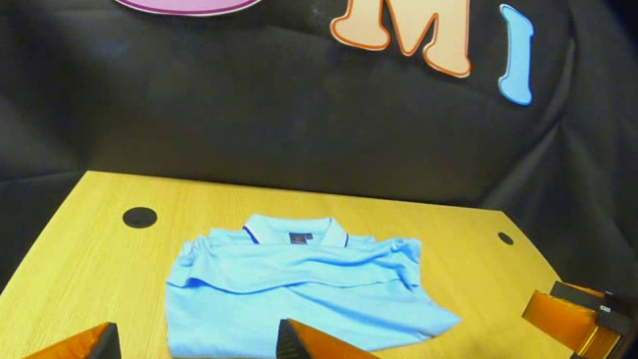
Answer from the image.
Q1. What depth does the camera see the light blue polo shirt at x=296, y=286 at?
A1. 363 mm

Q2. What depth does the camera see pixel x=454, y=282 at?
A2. 485 mm

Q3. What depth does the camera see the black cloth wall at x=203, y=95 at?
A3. 446 mm

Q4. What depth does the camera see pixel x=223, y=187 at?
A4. 518 mm

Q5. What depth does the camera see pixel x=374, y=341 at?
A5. 323 mm

